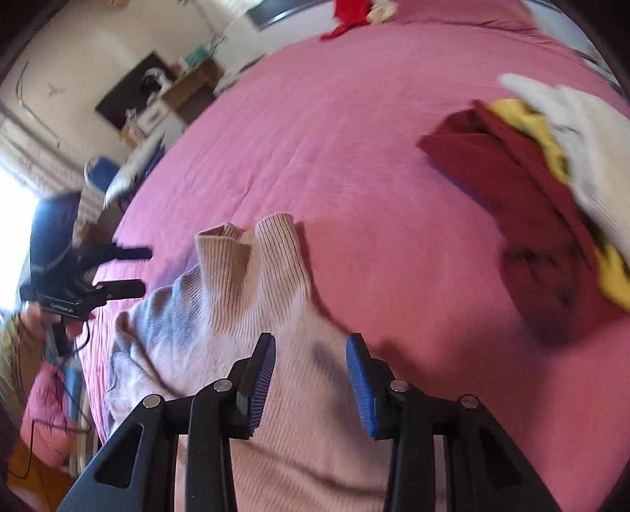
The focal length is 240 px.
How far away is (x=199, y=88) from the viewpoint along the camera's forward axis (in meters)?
1.478

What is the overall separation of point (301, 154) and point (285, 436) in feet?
1.054

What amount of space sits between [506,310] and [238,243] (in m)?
0.243

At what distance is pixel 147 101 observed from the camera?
3.894 ft

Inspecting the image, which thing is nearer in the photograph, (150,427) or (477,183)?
(150,427)

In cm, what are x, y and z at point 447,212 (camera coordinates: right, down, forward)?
(11.5, -5.2, 17.5)

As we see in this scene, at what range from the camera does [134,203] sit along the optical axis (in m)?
0.698

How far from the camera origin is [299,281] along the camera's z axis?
20.5cm

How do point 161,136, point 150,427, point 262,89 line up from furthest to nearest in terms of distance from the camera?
point 161,136 > point 262,89 > point 150,427

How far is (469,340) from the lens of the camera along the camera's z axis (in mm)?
131

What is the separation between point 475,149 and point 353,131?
17.3 centimetres

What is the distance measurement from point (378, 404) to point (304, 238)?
0.182 m

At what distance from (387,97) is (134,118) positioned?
1906 millimetres

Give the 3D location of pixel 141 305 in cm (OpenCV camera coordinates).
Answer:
(-26.1, 5.0, 30.6)

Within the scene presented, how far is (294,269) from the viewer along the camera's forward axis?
0.689 feet

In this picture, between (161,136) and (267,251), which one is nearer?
(267,251)

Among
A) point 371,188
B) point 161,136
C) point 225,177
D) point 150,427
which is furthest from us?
point 161,136

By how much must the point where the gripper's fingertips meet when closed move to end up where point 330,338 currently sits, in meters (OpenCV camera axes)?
(0.014, 0.011, 0.043)

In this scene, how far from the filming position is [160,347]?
0.254 meters

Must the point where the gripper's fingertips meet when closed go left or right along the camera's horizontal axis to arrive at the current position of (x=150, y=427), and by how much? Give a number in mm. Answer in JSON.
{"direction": "left", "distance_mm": 49}

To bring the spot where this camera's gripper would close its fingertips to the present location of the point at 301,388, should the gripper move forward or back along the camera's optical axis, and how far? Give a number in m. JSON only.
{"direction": "forward", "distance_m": 0.037}

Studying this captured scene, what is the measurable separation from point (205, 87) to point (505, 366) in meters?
2.516

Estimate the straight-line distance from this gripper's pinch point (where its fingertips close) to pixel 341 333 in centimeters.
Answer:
4.9

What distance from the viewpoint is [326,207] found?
0.236m

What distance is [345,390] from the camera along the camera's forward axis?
0.501 feet

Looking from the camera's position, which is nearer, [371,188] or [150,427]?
[150,427]

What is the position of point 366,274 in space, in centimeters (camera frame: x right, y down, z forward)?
(4.5, 0.1, 18.7)
